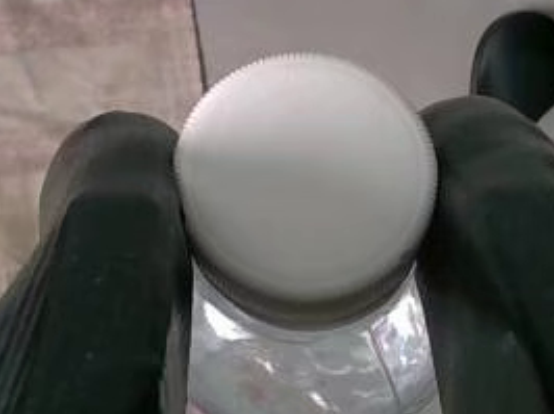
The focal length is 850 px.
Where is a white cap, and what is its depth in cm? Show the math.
Location: (305, 157)
Edge pixels: (287, 55), (332, 324)
Size in pixels = sqrt((332 - 287)^2 + (324 - 55)^2) = 273 px
Physical size: about 2.8 cm
Distance = focal length * physical size / size in pixels = 850 * 2.8 / 273 = 8.7 cm
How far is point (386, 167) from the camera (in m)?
0.084
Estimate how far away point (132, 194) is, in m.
0.074
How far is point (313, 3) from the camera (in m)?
0.643
